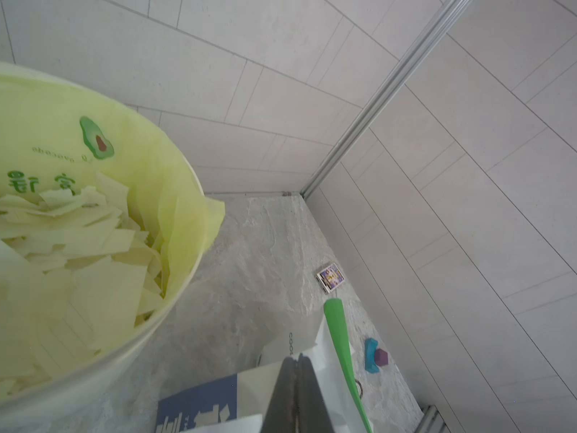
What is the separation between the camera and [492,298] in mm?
519

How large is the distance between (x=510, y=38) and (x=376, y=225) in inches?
18.12

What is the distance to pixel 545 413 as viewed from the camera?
46.5 centimetres

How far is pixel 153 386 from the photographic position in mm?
372

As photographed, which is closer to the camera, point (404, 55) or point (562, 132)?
point (562, 132)

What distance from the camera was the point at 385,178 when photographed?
68.1 cm

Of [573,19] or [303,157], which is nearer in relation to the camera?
[573,19]

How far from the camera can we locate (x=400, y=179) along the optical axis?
0.65 meters

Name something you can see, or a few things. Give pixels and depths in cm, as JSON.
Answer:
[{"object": "small card box", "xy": [330, 276], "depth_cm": 67.8}, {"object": "bin", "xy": [185, 179], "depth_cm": 24.8}]

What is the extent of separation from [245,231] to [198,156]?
0.663 ft

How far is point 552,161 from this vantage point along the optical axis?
44.0cm

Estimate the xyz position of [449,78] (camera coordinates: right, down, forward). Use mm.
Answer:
(368, -294, 551)

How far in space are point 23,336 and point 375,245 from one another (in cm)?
70.8

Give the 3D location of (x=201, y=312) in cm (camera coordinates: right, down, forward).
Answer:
(-16.8, 17.5, 46.9)

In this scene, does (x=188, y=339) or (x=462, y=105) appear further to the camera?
(x=462, y=105)

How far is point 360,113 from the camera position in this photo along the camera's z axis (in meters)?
0.69

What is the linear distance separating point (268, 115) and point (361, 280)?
53.7cm

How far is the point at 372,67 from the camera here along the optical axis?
582mm
